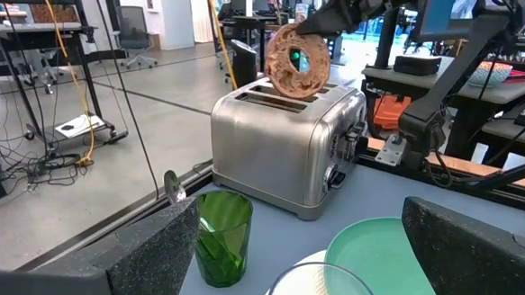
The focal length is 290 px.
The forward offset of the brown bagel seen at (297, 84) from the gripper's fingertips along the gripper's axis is 14.1 inches.
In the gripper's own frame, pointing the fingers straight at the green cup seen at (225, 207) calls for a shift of 3.3 inches to the left and 5.7 inches down.
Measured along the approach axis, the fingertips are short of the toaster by 15.2 inches.
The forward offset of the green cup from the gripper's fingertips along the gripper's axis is 10.9 inches.
